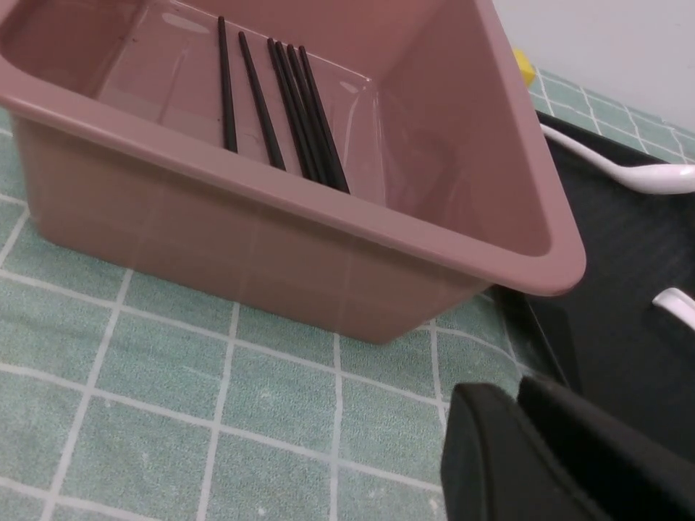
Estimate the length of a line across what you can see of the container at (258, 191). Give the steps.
Real size ≈ 20.9 cm
Edges: (23, 171), (556, 171)
Size in pixels = 556 - 23 = 533 px
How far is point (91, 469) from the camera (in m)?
0.21
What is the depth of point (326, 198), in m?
0.20
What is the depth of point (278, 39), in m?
0.45
